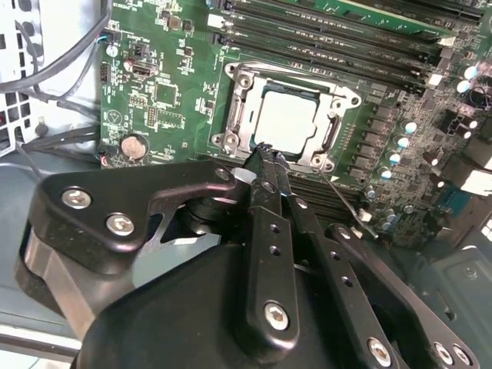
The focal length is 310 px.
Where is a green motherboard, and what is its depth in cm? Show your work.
Position in the image: (209, 78)
Edges: (101, 123), (487, 123)
Size in pixels = 487 − 101 = 386 px
Physical size ≈ 29.8 cm
Depth = focal length × physical size / size in pixels = 310 × 29.8 / 386 = 23.9 cm
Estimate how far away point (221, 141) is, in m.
0.247
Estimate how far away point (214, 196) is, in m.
0.105
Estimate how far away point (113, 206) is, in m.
0.073
